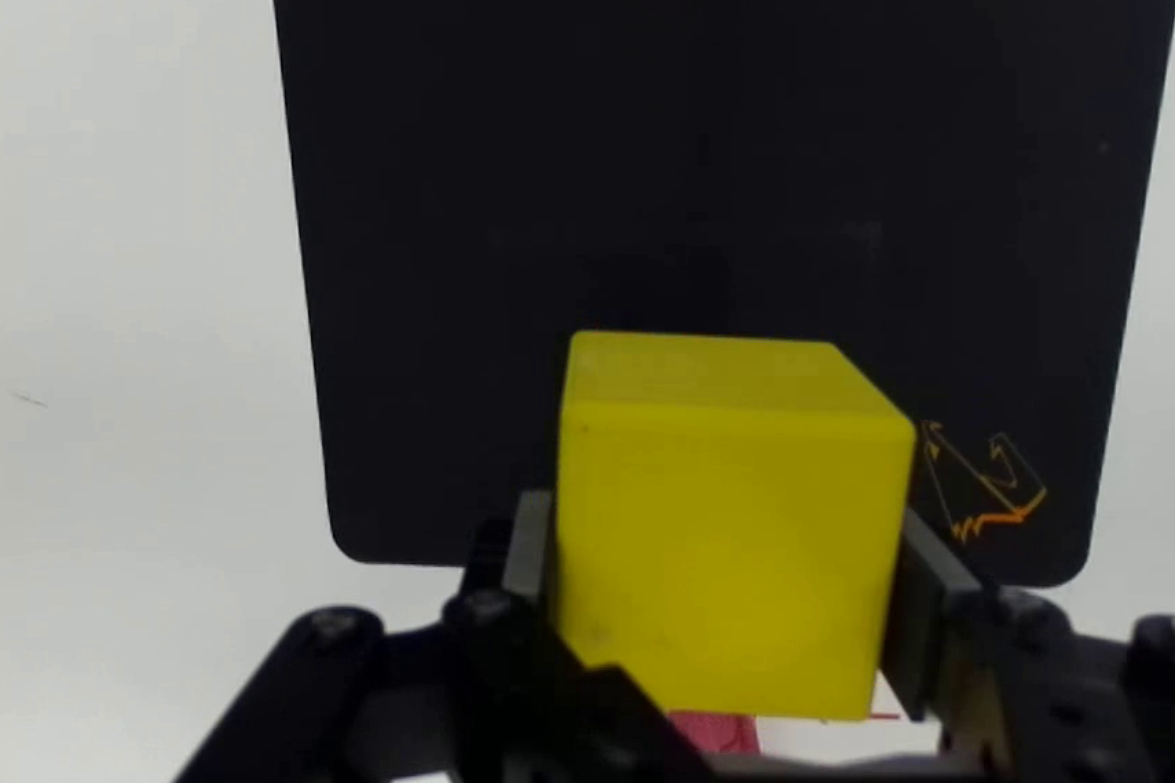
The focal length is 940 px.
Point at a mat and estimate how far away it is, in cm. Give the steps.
Pixel: (725, 141)
Endpoints: (303, 260), (1135, 260)
Span in the image = 1135 - 303 = 832 px
Real span ≈ 37.1 cm
Distance = focal length × real span / span in the image = 940 × 37.1 / 832 = 41.9 cm
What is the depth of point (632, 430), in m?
0.14
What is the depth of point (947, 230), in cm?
40.6
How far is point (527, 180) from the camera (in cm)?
42.9
